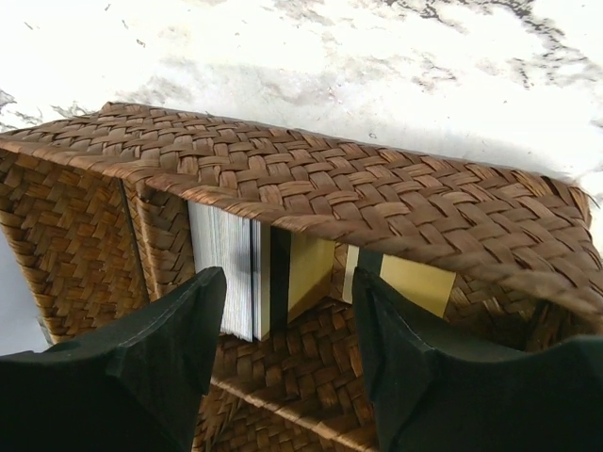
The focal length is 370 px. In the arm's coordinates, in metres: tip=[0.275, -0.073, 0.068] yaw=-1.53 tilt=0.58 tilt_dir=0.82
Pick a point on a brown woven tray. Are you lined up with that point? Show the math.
Brown woven tray: pixel (283, 189)
Spot straight below the gripper: (320, 240)
Gap right in the picture ≈ 0.003 m
Gap up in the picture ≈ 0.040 m
Picture right, in the arm's axes = (cos(yaw), sin(yaw)) = (cos(-1.53), sin(-1.53)) = (0.041, -0.999)
Picture up, in the arm's axes = (-sin(yaw), cos(yaw)) = (0.999, 0.041)
Move = gap right × picture right + gap up × picture up = 0.003 × (0.041, -0.999) + 0.040 × (0.999, 0.041) = (0.040, -0.001) m
Goal = tip + move = (0.275, -0.073) + (0.040, -0.001) = (0.315, -0.074) m
Distance to move = √(0.040² + (-0.001)²) = 0.040 m
Lined up (within 0.02 m)? 0.040 ≥ 0.02, so no
